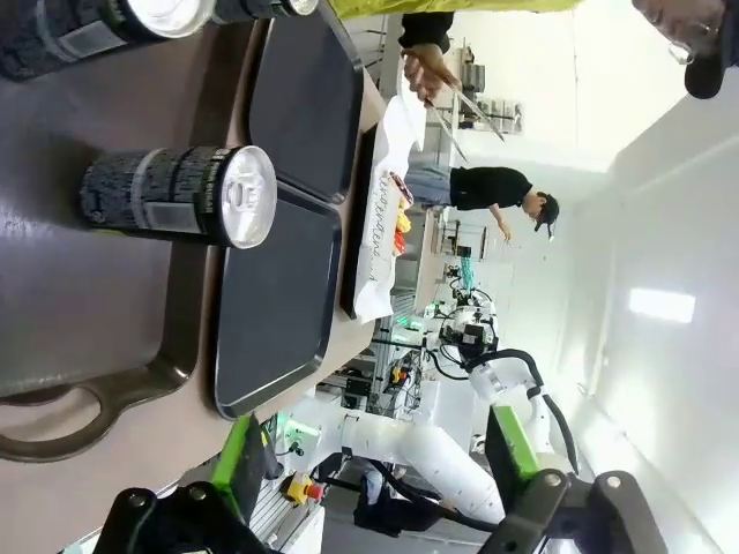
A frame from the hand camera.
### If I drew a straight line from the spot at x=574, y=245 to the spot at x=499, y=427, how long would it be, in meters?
4.958 m or so.

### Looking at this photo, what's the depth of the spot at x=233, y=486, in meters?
0.100 m from the camera.

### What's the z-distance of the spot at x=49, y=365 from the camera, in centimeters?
Roughly 19.9 cm.

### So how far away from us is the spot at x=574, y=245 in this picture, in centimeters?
About 446.1 cm from the camera.

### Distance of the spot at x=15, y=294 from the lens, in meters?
Approximately 0.172 m.

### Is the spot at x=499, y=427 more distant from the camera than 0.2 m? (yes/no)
No

